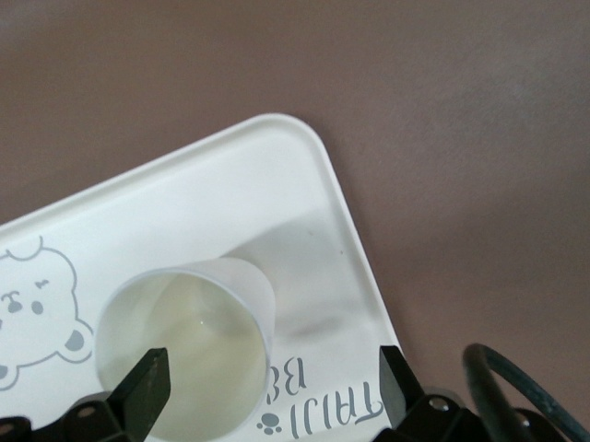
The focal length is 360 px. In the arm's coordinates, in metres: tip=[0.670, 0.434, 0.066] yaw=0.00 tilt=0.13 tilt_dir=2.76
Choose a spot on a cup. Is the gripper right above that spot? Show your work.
Cup: pixel (185, 345)
Spot straight below the gripper: (273, 352)
Offset right in the picture ~ -0.056 m
Offset up in the picture ~ -0.012 m
Picture right, in the arm's axes = (cos(yaw), sin(yaw)) = (cos(0.00), sin(0.00)) = (1.000, 0.000)
Picture up, in the arm's axes = (-sin(yaw), cos(yaw)) = (0.000, 1.000)
Move = offset right * picture right + offset up * picture up = -0.056 * (1.000, 0.000) + (-0.012) * (0.000, 1.000) = (-0.056, -0.012) m
New position = tip + move = (0.670, 0.434) + (-0.056, -0.012) = (0.614, 0.422) m
Distance to move = sqrt((-0.056)**2 + (-0.012)**2) = 0.057 m
Lined up (within 0.02 m)? 0.057 >= 0.02, so no
